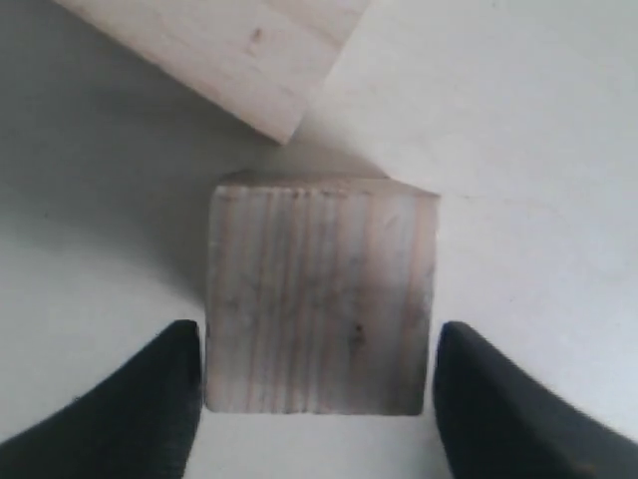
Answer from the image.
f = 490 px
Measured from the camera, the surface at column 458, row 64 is 15.1 centimeters away.
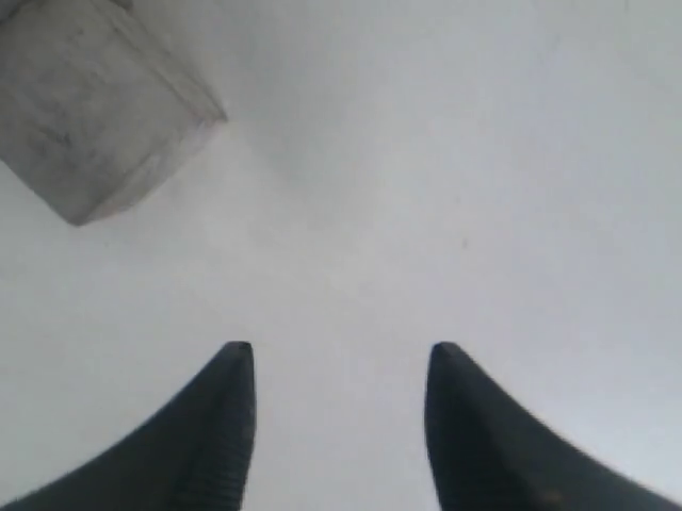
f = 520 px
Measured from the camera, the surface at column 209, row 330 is 16.9 centimeters away.
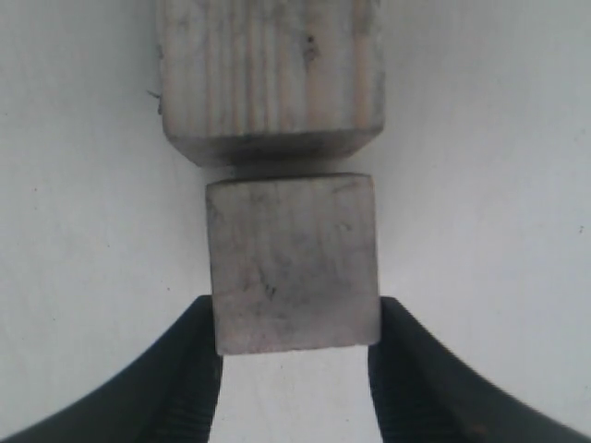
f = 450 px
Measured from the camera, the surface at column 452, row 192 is 15.1 centimeters away.
